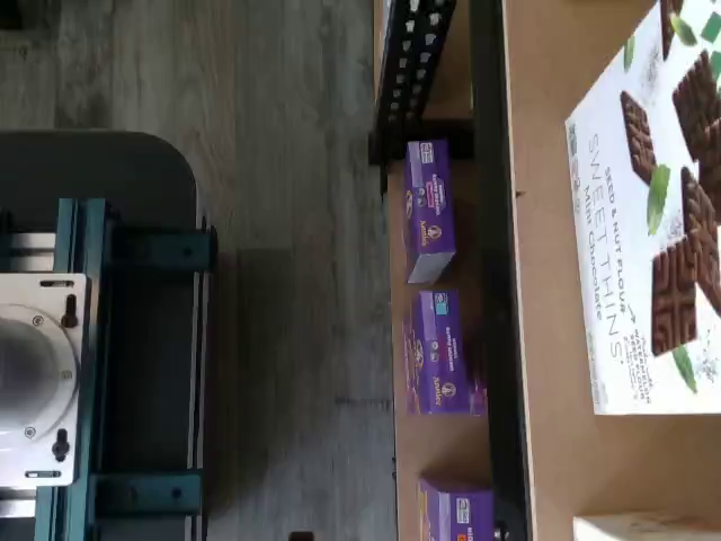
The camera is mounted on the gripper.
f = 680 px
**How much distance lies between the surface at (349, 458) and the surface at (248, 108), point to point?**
approx. 0.444 m

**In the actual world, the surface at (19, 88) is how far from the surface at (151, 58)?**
approx. 0.166 m

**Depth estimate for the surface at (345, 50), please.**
approx. 0.870 m

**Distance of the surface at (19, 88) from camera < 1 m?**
yes

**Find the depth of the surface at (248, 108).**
approx. 0.853 m

